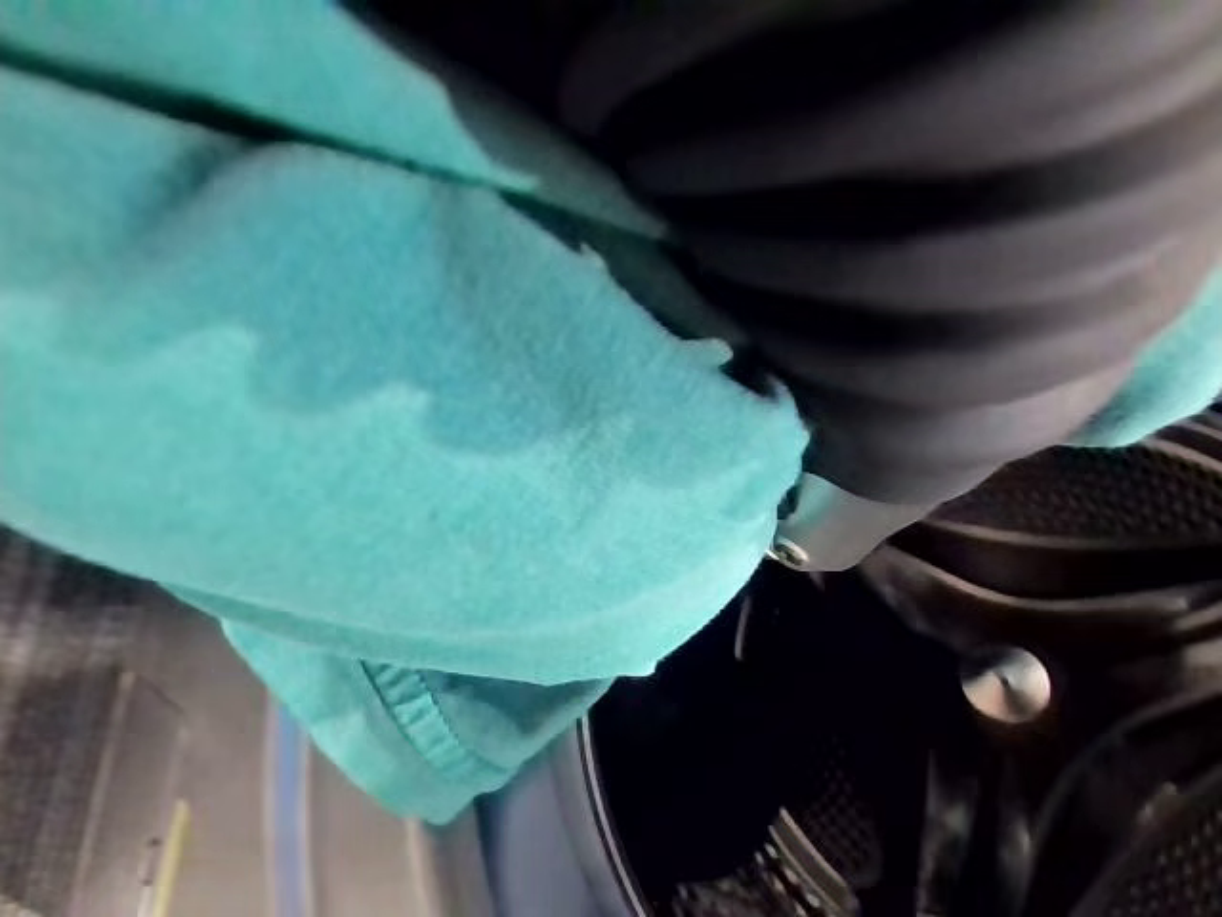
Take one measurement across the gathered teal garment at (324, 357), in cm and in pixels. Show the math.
Actual span: about 6.8 cm
Endpoints: (159, 582), (509, 109)
Span in pixels = sqrt((509 - 159)^2 + (582 - 109)^2) = 588 px
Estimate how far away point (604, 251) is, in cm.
6.7
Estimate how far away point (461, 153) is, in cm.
6.1
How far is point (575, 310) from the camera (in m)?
0.06
